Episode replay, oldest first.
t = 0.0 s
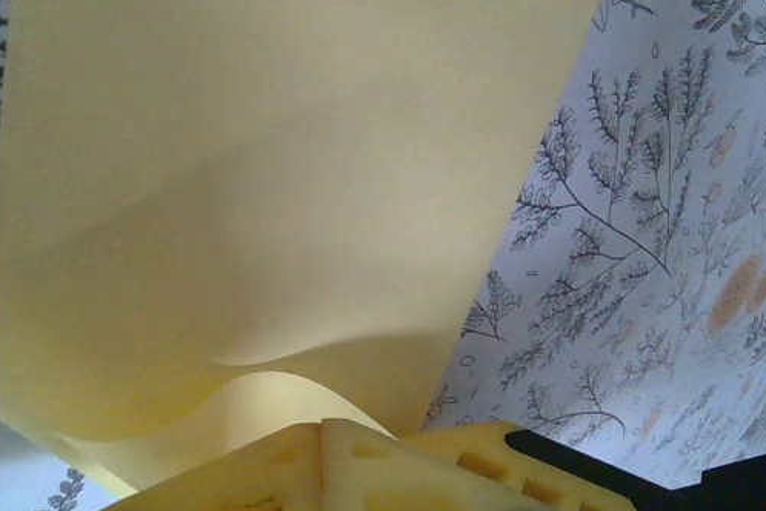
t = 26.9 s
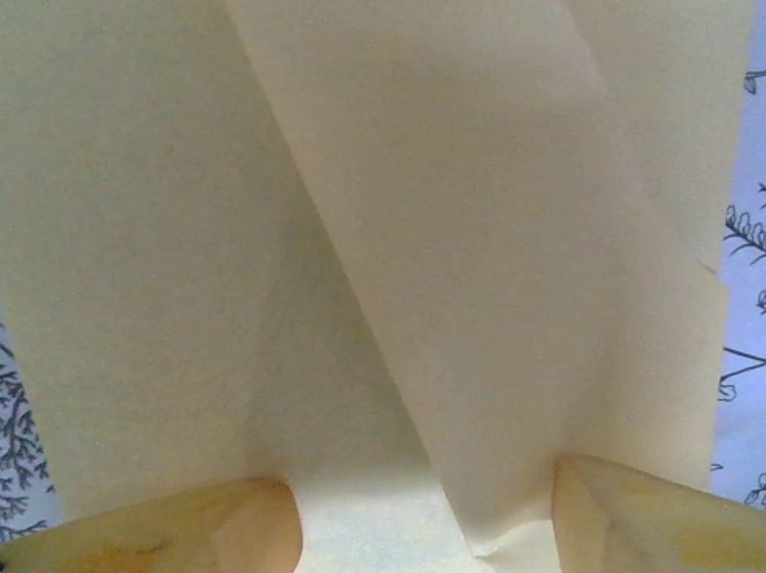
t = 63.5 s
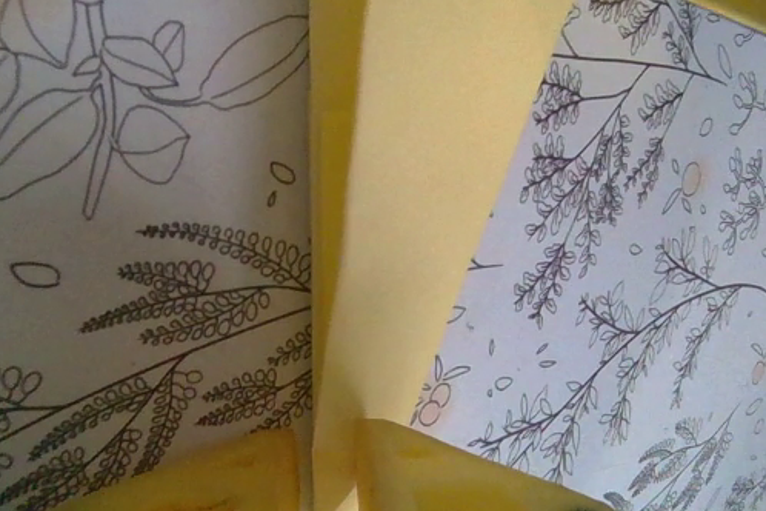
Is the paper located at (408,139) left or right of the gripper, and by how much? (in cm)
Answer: 1.2 cm right
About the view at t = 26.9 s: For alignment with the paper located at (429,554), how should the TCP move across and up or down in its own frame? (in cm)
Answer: 0.3 cm right / 1.3 cm down
